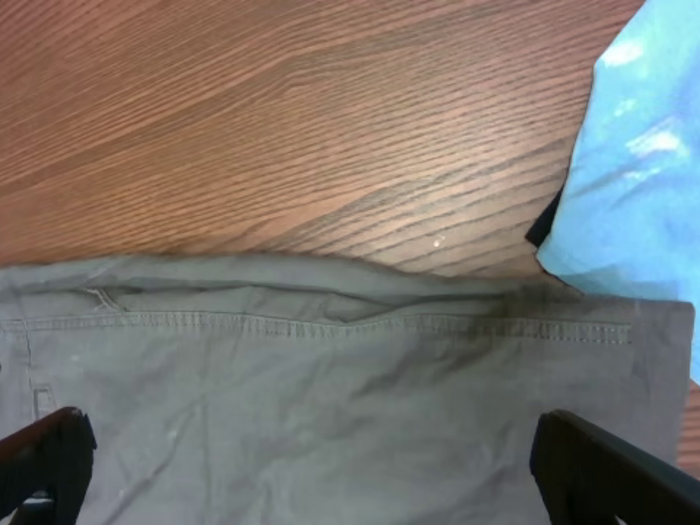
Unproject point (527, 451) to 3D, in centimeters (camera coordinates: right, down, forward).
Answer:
(10.1, 10.9, 28.0)

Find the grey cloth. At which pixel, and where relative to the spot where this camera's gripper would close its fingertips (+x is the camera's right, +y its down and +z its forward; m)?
(317, 381), offset (-0.015, 0.046, 0.227)

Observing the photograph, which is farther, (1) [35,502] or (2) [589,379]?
(2) [589,379]

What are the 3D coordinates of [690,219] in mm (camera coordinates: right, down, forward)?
(172, -22, 253)

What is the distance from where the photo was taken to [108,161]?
0.355 meters

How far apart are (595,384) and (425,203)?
14.0 centimetres

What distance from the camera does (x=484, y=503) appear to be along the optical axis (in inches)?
11.21

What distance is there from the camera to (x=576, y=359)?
10.94 inches

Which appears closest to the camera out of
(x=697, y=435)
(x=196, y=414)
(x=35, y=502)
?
(x=35, y=502)

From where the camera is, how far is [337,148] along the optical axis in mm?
311

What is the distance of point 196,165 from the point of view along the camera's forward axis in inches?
13.26

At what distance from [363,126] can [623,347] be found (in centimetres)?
19.7

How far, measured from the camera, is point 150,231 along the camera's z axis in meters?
0.349

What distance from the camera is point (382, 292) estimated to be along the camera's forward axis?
30.7cm

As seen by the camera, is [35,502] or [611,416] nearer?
[35,502]

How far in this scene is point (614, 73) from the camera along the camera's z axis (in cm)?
26.5

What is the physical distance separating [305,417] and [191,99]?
241 millimetres

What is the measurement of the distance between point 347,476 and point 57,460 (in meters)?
0.259
